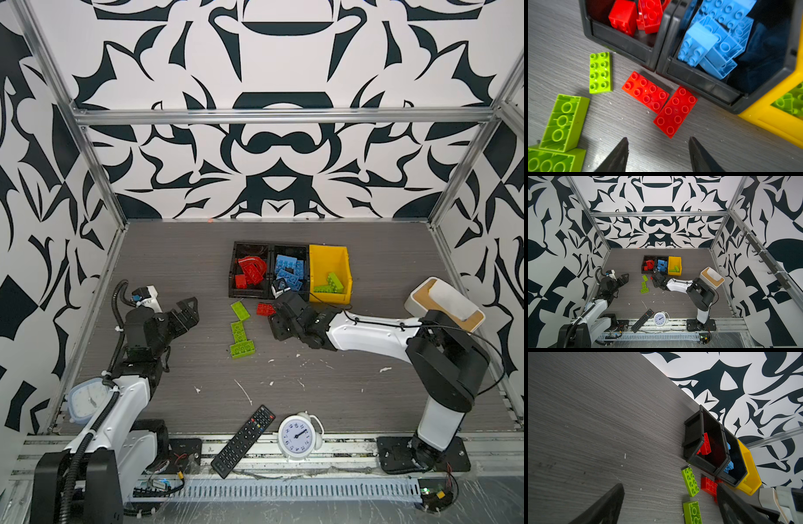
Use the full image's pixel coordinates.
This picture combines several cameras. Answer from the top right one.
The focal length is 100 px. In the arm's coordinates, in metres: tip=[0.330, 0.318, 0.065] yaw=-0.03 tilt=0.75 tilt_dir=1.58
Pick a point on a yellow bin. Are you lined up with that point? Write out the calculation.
Yellow bin: at (766, 119)
Where the gripper would land, going straight down: (660, 133)
Gap right in the picture ≈ 0.126 m
Gap up in the picture ≈ 0.019 m
Picture right, in the arm's axes = (cos(yaw), sin(yaw)) = (cos(-0.03), sin(-0.03)) = (1.000, -0.030)
Picture up, in the arm's axes = (-sin(yaw), cos(yaw)) = (0.030, 1.000)
Move = gap right * picture right + gap up * picture up = 0.126 * (1.000, -0.030) + 0.019 * (0.030, 1.000) = (0.127, 0.015) m
New position = tip + move = (0.330, 0.318) + (0.127, 0.015) = (0.457, 0.333) m
Distance to move = sqrt(0.127^2 + 0.015^2) = 0.128 m
Lined up (within 0.02 m)? 0.128 >= 0.02, so no
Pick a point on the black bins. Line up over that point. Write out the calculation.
Black bins: at (624, 43)
Where the gripper would land, going straight down: (660, 133)
Gap right in the picture ≈ -0.047 m
Gap up in the picture ≈ 0.113 m
Picture right, in the arm's axes = (cos(yaw), sin(yaw)) = (cos(-0.03), sin(-0.03)) = (1.000, -0.030)
Picture up, in the arm's axes = (-sin(yaw), cos(yaw)) = (0.030, 1.000)
Move = gap right * picture right + gap up * picture up = -0.047 * (1.000, -0.030) + 0.113 * (0.030, 1.000) = (-0.044, 0.114) m
New position = tip + move = (0.330, 0.318) + (-0.044, 0.114) = (0.286, 0.432) m
Distance to move = sqrt((-0.044)^2 + 0.114^2) = 0.122 m
Lined up to begin with (within 0.02 m)? 0.122 >= 0.02, so no
